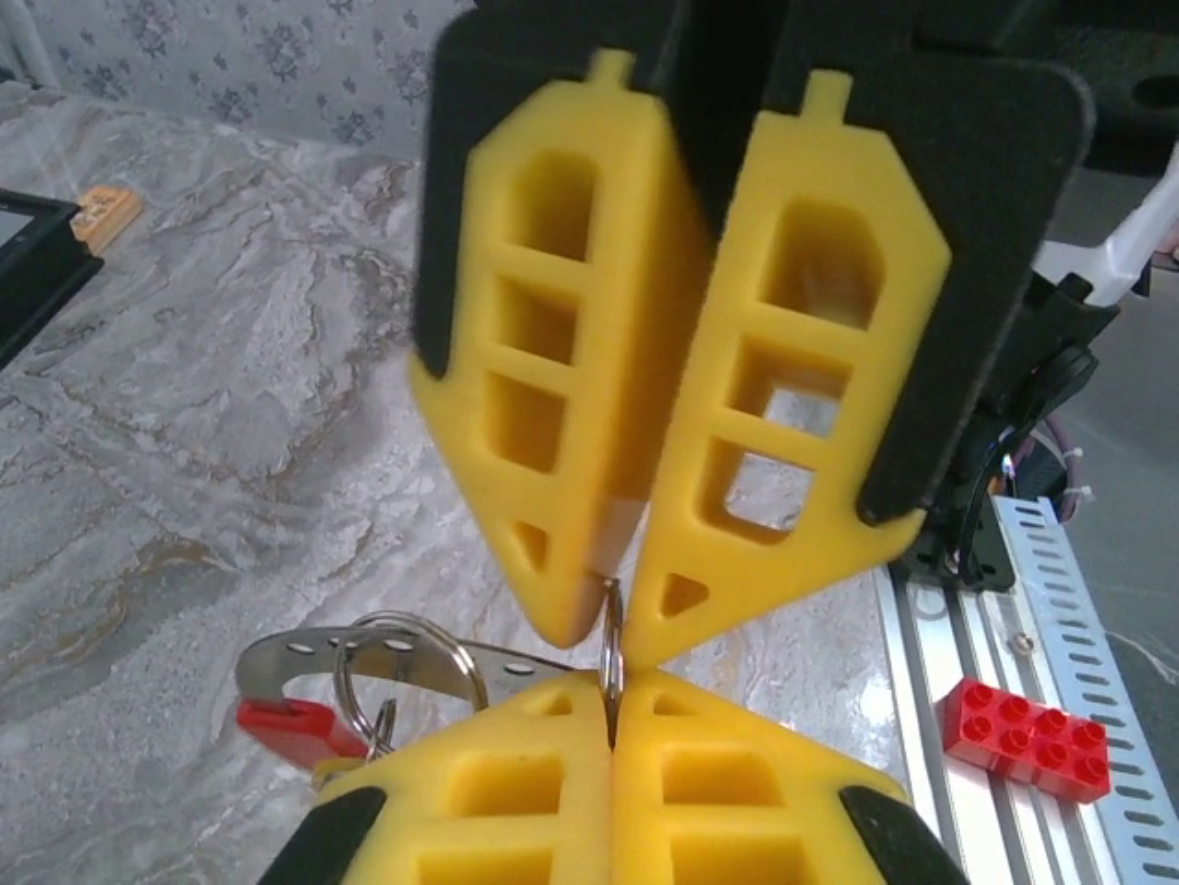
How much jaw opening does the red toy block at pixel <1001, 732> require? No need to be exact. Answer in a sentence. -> Edge to edge, the red toy block at pixel <1001, 732> spans 35 millimeters.
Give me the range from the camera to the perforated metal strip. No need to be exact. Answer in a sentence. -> From the viewpoint of this photo, the perforated metal strip is 331 millimeters away.
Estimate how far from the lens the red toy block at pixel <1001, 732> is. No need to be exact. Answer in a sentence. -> The camera sees the red toy block at pixel <1001, 732> at a depth of 327 millimeters.
